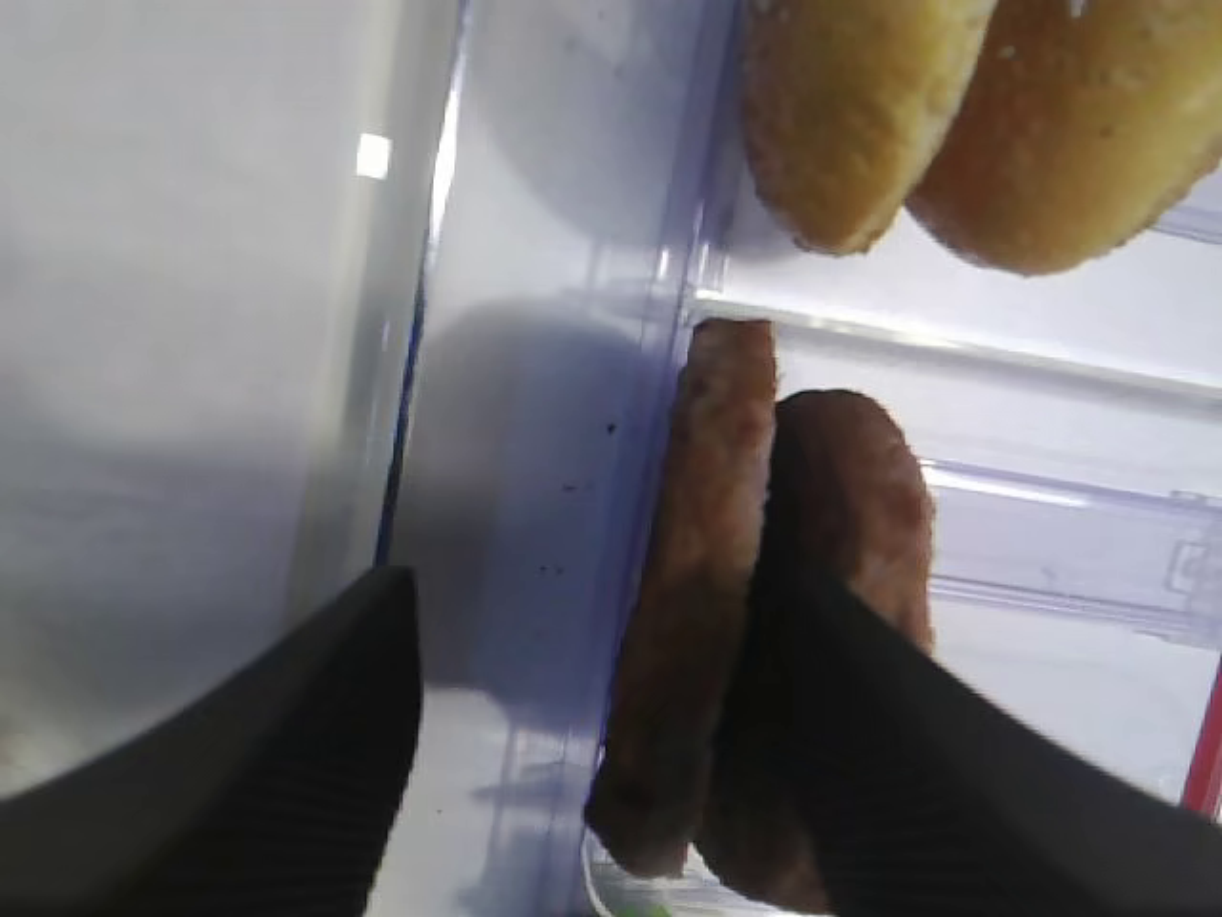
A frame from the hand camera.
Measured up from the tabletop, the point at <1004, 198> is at 7.3 centimetres.
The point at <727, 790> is 8.4 centimetres above the tabletop.
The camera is 21.4 centimetres above the tabletop.
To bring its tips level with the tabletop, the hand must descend 9.9 centimetres.
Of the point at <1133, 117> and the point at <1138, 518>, the point at <1133, 117> is higher.
